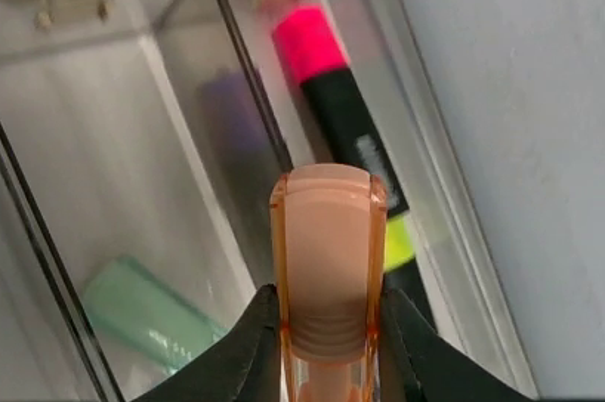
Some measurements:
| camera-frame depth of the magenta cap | 10 in |
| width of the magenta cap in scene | 1 in |
